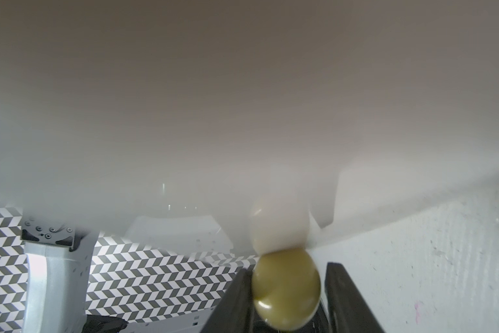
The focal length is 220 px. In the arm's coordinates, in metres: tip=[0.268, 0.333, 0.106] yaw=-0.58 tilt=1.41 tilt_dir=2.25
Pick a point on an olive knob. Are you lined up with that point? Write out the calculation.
Olive knob: at (285, 288)
Going straight down, the gripper lands at: (471, 246)
Offset right in the image ≈ 0.020 m (as if seen from straight overhead; perspective puts the point's pixel left of the landing spot)
Offset up in the image ≈ 0.008 m (as if seen from straight overhead; perspective puts the point's pixel below the landing spot)
Image right, in the arm's axes = (cos(yaw), sin(yaw)) = (cos(-0.58), sin(-0.58)) = (0.836, -0.548)
Image up, in the arm's axes = (-sin(yaw), cos(yaw)) = (0.548, 0.836)
Move = offset right · image right + offset up · image up = 0.020 · (0.836, -0.548) + 0.008 · (0.548, 0.836) = (0.021, -0.004) m
Goal = tip + move = (0.268, 0.333) + (0.021, -0.004) = (0.289, 0.329) m
Length of the move = √(0.021² + (-0.004)²) = 0.021 m
Lined up (within 0.02 m)? 0.021 ≥ 0.02, so no
